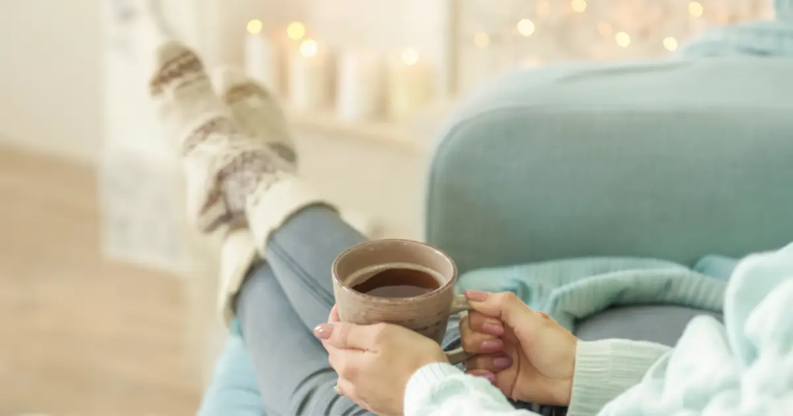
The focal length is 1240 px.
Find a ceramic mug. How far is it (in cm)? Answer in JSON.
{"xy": [399, 309], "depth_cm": 87.8}
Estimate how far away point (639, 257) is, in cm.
112.3
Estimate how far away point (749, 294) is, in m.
0.822
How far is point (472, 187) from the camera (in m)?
1.112
